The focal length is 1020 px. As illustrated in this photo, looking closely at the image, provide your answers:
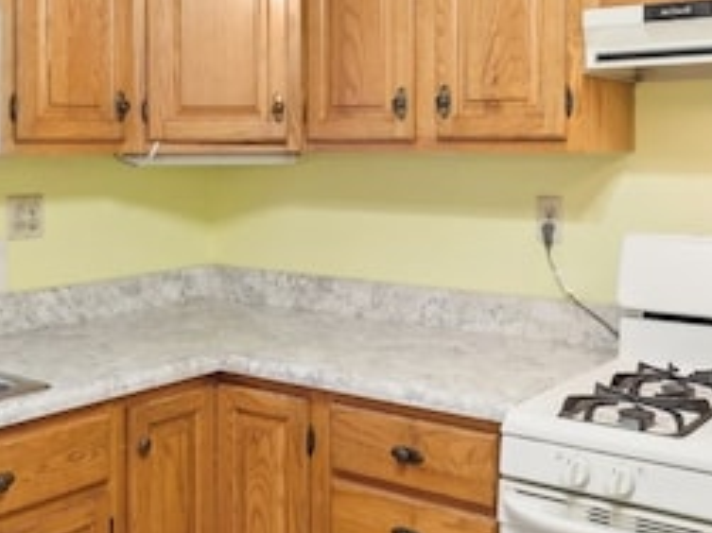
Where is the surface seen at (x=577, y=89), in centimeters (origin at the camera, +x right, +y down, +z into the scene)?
(50, -41, 231)

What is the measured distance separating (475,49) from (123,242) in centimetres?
127

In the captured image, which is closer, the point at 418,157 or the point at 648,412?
the point at 648,412

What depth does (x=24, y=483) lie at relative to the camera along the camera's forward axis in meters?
2.11

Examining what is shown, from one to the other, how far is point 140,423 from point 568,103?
1218mm

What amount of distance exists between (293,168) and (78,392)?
4.00ft

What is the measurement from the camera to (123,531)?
2349 millimetres

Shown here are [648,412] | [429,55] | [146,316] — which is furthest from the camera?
[146,316]

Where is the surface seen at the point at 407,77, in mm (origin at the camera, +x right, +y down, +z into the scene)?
(129, -480, 2555)

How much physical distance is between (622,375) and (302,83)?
1128 mm

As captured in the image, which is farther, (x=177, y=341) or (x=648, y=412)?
(x=177, y=341)

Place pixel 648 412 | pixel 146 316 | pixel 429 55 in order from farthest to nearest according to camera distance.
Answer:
pixel 146 316 → pixel 429 55 → pixel 648 412

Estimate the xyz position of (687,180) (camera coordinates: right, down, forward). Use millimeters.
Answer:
(796, -211, 2455)

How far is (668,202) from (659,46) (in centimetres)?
50

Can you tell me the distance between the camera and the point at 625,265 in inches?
95.4

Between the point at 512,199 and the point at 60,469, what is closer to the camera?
the point at 60,469

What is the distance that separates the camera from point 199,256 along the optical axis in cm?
335

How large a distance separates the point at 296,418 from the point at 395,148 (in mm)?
725

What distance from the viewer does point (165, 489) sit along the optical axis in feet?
7.99

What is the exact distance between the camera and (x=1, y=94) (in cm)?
241

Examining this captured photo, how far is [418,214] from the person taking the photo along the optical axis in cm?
293

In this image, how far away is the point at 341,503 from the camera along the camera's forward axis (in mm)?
2354

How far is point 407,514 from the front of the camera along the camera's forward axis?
2246 millimetres
